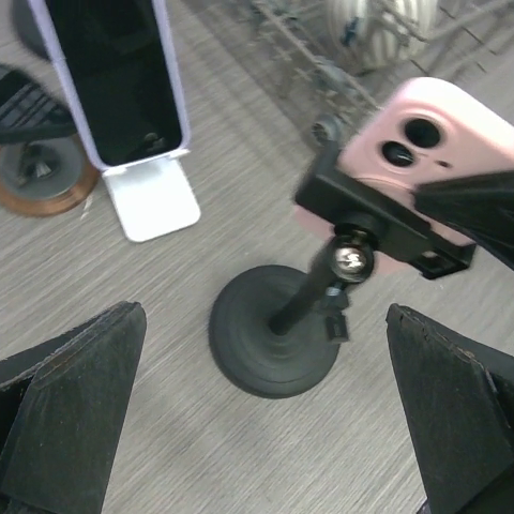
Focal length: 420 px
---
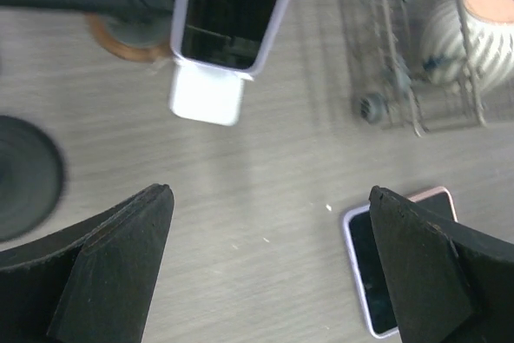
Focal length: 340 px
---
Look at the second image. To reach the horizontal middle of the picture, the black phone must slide left.
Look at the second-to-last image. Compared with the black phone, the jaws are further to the right in the image.
